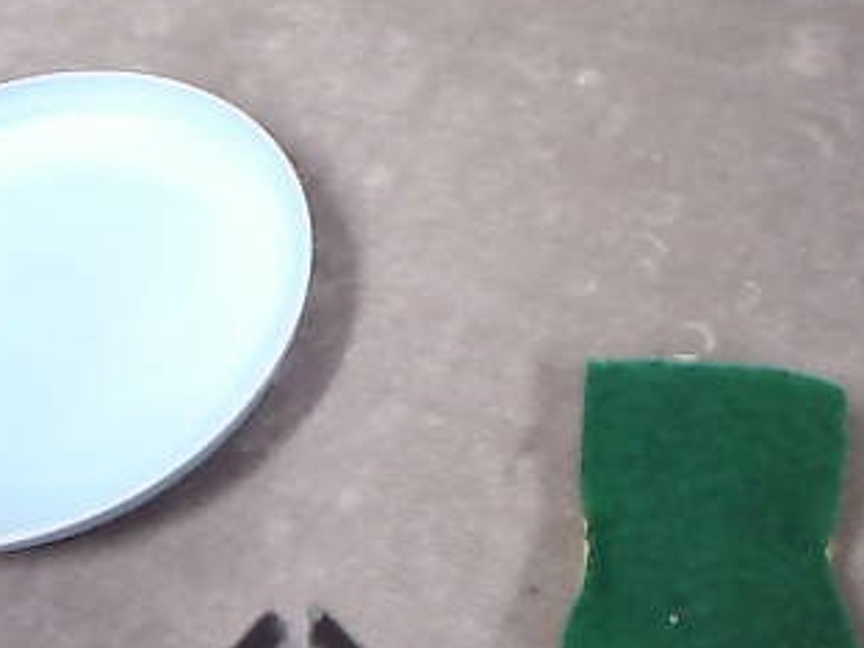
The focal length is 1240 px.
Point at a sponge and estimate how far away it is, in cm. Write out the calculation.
Position in the image: (715, 563)
Edges: (585, 553), (839, 577)
Size in the image = √((839 - 585)² + (577 - 553)²) = 255 px
Real size ≈ 6.2 cm
Depth = focal length × real size / size in the image = 1240 × 6.2 / 255 = 30.1 cm
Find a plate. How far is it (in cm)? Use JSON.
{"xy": [20, 303], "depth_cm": 43.5}
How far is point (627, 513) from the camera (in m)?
0.324
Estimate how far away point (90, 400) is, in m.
0.406
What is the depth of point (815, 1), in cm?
45.7
